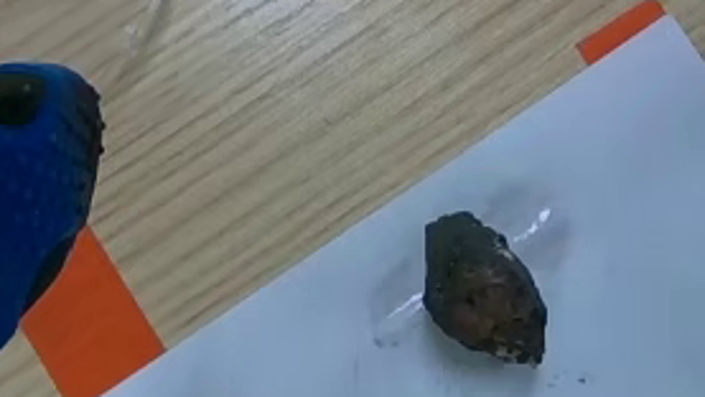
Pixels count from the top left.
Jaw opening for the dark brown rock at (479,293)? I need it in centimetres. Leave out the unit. 2.0
